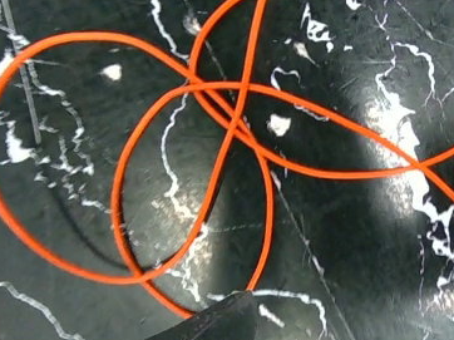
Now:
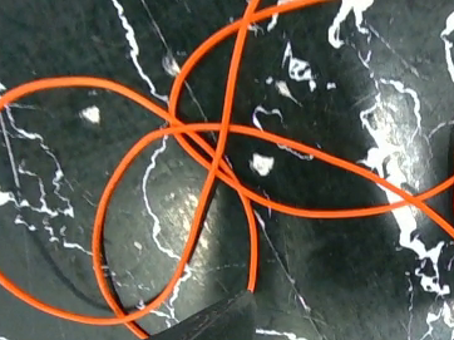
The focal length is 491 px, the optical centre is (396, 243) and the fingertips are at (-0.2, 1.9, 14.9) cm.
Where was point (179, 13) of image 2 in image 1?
out of view
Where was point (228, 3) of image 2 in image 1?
out of view
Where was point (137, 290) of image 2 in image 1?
[153, 250]
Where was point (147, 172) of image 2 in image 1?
[166, 131]
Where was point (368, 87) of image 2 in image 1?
[383, 49]
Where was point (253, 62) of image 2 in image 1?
[273, 22]
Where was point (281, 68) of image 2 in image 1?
[299, 29]
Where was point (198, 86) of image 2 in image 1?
[218, 45]
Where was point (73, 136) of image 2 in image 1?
[94, 92]
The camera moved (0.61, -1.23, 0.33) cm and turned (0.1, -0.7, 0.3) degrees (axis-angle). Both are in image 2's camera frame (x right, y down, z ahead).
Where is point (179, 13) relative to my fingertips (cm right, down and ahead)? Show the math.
Same point in image 1: out of view, so can't triangulate
Depth ≈ 13.3 cm
Right of the camera = (x − centre x) × depth ÷ focal length = (179 − 396) × 13.3 ÷ 491 = -5.9 cm
Down from the camera = (y − centre y) × depth ÷ focal length = (13 − 243) × 13.3 ÷ 491 = -6.2 cm
From the fingertips = (right, down, depth) − fingertips = (-5.9, -6.2, 13.3) − (-0.2, 1.9, 14.9) = (-5.7, -8.1, -1.6) cm
Between the fingers? no
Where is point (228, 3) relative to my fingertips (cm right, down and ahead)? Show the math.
Same point in image 1: out of view, so can't triangulate
Depth ≈ 13.4 cm
Right of the camera = (x − centre x) × depth ÷ focal length = (228 − 396) × 13.4 ÷ 491 = -4.6 cm
Down from the camera = (y − centre y) × depth ÷ focal length = (3 − 243) × 13.4 ÷ 491 = -6.5 cm
From the fingertips = (right, down, depth) − fingertips = (-4.6, -6.5, 13.4) − (-0.2, 1.9, 14.9) = (-4.4, -8.4, -1.5) cm
Between the fingers? no
